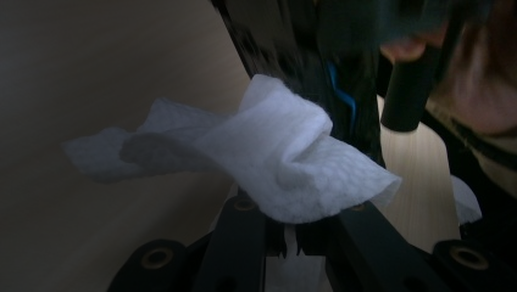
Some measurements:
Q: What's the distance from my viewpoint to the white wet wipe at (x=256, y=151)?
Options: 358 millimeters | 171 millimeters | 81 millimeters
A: 81 millimeters
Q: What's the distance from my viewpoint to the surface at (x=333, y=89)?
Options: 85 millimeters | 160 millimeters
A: 85 millimeters
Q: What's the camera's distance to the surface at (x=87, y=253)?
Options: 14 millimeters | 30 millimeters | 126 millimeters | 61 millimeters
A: 126 millimeters
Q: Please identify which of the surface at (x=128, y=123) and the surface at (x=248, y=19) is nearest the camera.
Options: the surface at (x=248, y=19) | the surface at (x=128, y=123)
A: the surface at (x=248, y=19)
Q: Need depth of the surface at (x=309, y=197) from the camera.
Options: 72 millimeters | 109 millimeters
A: 72 millimeters
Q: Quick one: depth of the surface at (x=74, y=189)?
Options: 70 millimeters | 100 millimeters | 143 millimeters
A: 143 millimeters
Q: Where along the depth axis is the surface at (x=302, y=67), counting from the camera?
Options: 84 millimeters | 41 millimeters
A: 84 millimeters
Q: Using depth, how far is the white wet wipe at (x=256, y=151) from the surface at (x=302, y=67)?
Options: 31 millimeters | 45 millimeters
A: 31 millimeters
